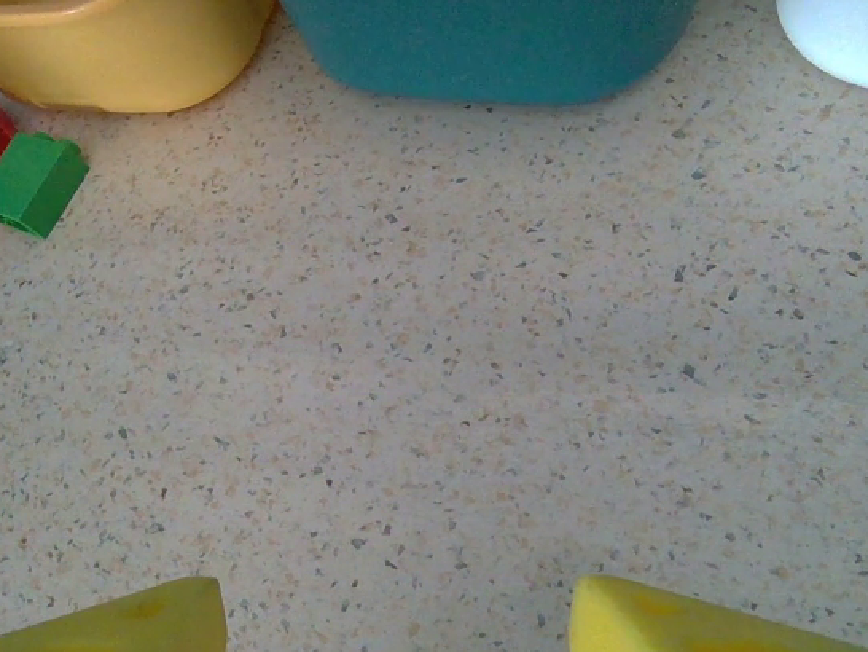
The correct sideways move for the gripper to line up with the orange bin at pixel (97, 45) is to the left.
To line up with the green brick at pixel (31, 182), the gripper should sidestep left.
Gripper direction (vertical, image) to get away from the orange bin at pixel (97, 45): down.
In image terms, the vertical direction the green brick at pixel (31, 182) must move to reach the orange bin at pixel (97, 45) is up.
